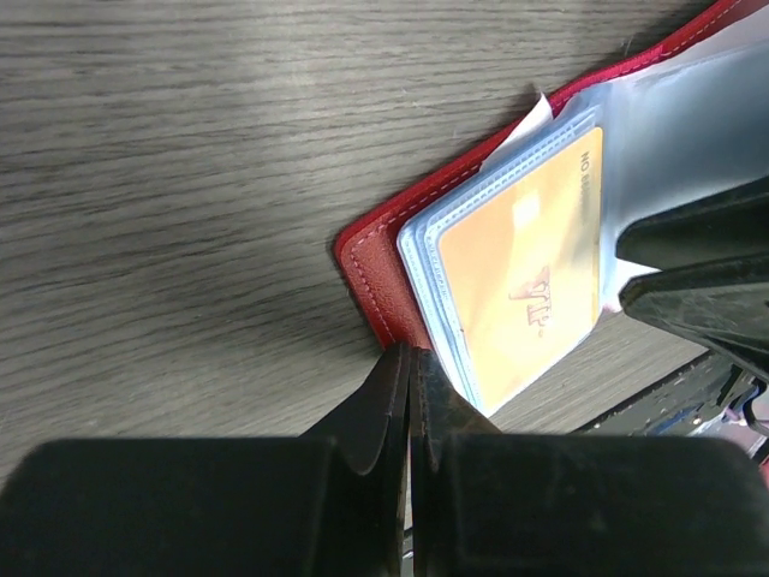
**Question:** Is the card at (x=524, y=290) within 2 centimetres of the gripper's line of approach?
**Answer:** No.

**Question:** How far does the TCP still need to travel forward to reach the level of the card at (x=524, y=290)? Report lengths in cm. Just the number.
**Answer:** 1.7

